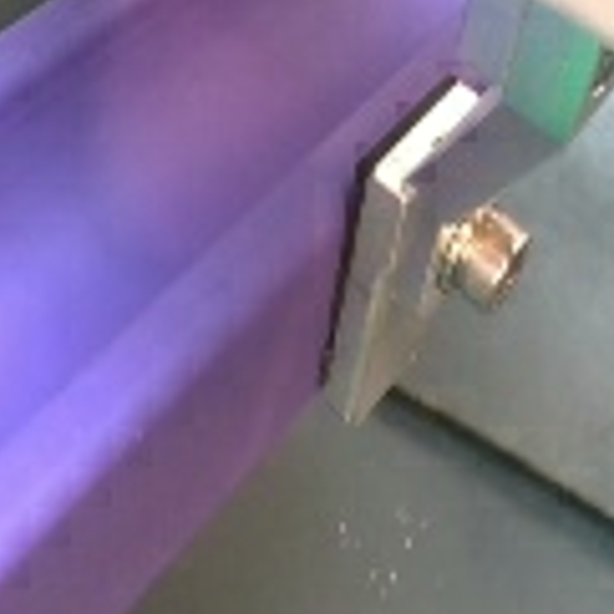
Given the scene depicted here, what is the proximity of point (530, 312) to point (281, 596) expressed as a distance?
123 millimetres

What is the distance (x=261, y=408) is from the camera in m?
0.135

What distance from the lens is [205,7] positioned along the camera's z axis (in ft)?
0.516

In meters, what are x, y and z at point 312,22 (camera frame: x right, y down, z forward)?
(0.000, -0.042, 0.164)

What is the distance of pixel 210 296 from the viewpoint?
115 millimetres

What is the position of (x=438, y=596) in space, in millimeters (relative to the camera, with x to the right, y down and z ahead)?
(47, 79, 295)

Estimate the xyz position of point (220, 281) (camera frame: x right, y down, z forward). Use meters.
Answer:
(-0.013, -0.003, 0.117)

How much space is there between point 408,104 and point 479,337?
188 millimetres

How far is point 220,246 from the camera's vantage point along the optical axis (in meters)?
0.120

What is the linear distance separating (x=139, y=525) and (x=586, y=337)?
232 millimetres

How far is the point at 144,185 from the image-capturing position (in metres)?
0.128

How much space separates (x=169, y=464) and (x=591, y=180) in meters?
0.234

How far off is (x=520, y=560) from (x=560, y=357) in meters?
0.059

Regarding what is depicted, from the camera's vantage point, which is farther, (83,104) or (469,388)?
(469,388)

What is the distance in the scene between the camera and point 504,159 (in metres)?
0.117

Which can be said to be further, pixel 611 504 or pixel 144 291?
pixel 611 504

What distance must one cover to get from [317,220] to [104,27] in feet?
0.170

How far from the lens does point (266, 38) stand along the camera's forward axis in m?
0.158

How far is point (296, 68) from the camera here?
154mm

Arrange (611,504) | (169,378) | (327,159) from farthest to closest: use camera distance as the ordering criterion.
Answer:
(611,504), (327,159), (169,378)

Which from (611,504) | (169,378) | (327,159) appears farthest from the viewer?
(611,504)

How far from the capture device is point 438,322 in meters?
0.324

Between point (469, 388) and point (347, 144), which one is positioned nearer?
point (347, 144)
